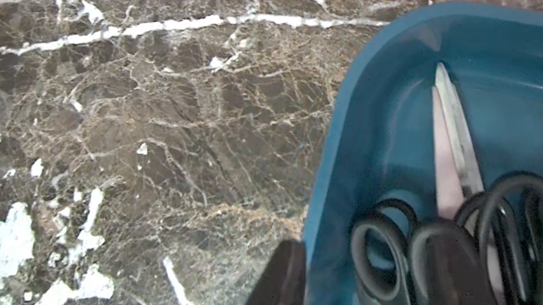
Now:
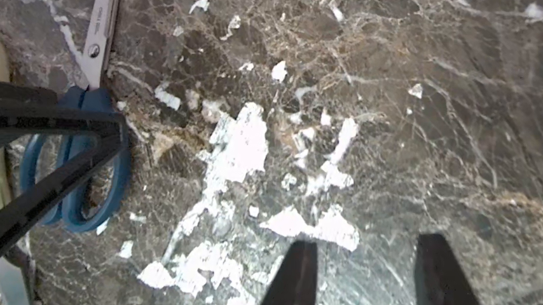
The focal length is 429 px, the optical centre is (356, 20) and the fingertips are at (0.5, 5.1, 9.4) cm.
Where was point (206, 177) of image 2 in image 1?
out of view
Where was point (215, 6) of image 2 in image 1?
out of view
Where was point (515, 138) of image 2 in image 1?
[215, 162]
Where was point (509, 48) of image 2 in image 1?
[203, 95]
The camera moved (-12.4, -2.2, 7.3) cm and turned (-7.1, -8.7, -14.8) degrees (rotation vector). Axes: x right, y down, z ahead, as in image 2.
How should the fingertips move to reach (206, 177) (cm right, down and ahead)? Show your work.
Same point in image 1: out of view, so can't triangulate
Depth by eye ≈ 22.3 cm
Right of the camera ≈ -7.8 cm
Down from the camera ≈ 7.6 cm
From the fingertips = (right, down, depth) − fingertips = (-7.8, 7.6, 22.3) − (0.5, 5.1, 9.4) = (-8.3, 2.5, 12.9) cm
Between the fingers? no
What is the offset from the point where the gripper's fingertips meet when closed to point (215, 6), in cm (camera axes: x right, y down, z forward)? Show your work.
Same point in image 1: out of view, so can't triangulate
Depth by eye ≈ 23.9 cm
Right of the camera = (x − centre x) × depth / focal length = (215 − 356) × 23.9 / 429 = -7.9 cm
Down from the camera = (y − centre y) × depth / focal length = (6 − 20) × 23.9 / 429 = -0.8 cm
From the fingertips = (right, down, depth) − fingertips = (-7.9, -0.8, 23.9) − (0.5, 5.1, 9.4) = (-8.4, -5.9, 14.5) cm
Between the fingers? no
